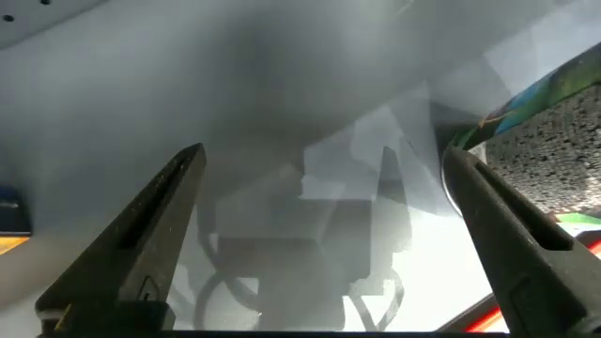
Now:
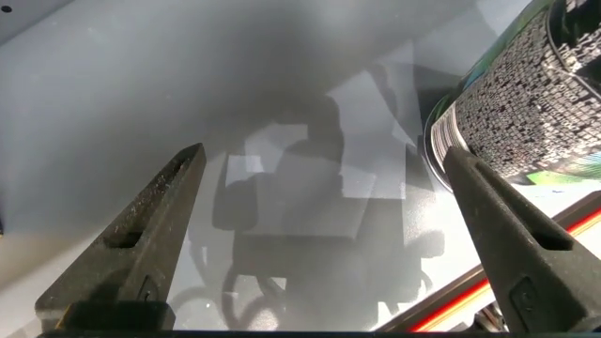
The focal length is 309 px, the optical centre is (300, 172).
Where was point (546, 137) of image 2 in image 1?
[588, 188]
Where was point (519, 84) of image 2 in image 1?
[568, 142]
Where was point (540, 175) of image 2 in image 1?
[570, 216]
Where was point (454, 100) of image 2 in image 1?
[482, 141]
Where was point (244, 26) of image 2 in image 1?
[270, 49]
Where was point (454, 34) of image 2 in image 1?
[466, 76]
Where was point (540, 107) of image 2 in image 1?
[588, 164]
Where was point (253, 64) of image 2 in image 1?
[279, 87]
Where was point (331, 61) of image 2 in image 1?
[355, 91]
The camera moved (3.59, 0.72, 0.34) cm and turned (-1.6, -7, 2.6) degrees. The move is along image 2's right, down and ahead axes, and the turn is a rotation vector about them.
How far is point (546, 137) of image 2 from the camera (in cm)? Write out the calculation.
Match in image 1: (588, 188)
Lens distortion: small
Without the rotation = (588, 188) rotated by (1.6, 7, -2.6) degrees = (668, 165)
Shift in x = 668 - 546 = 122 px
Pixels from centre = 668 - 300 = 368 px
Depth = (focal length * move right - pixels from centre * move ahead) / shift = (309 * 3.59 - 368 * 0.34) / 122 = (1109.31 - 125.12) / 122 = 984.19 / 122 = 8.1 cm
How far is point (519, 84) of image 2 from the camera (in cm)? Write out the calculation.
Match in image 1: (568, 142)
Lens distortion: small
Without the rotation = (568, 142) rotated by (1.6, 7, -2.6) degrees = (642, 114)
Shift in x = 642 - 519 = 123 px
Pixels from centre = 642 - 300 = 342 px
Depth = (focal length * move right - pixels from centre * move ahead) / shift = (309 * 3.59 - 342 * 0.34) / 123 = (1109.31 - 116.28) / 123 = 993.03 / 123 = 8.1 cm
